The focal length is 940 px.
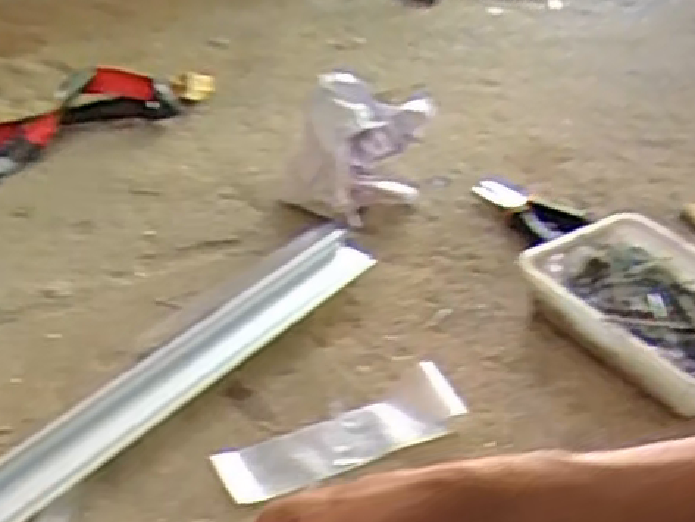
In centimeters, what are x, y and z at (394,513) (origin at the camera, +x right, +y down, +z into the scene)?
(2.3, 12.2, 45.2)

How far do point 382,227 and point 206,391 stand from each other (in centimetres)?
33.5

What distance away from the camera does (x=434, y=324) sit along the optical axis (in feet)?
2.892

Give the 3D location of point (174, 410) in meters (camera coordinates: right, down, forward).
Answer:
(-0.133, 0.115, 0.720)

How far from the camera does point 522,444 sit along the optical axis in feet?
2.522

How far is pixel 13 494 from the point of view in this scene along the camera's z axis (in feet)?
2.068

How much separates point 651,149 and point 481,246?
353 mm

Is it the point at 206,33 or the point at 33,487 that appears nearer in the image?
the point at 33,487

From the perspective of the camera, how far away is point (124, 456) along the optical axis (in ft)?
2.250

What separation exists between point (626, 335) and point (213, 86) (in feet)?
2.202

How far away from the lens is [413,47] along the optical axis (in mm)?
1390

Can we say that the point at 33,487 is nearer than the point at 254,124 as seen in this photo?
Yes

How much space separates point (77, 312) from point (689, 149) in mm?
812

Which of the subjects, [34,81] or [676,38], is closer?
[34,81]

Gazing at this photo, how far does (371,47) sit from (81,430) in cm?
86.9

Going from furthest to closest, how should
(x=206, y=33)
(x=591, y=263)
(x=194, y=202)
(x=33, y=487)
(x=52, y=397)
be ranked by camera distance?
(x=206, y=33), (x=194, y=202), (x=591, y=263), (x=52, y=397), (x=33, y=487)

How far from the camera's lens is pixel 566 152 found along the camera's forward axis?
46.53 inches

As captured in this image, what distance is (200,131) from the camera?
1.133 m

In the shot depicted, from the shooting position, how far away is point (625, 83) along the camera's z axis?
1351 mm

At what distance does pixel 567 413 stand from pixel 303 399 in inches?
8.69

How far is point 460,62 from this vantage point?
139.0 cm

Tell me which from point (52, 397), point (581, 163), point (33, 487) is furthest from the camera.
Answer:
point (581, 163)

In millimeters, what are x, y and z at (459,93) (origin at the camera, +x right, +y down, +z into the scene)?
(152, -227, 1291)
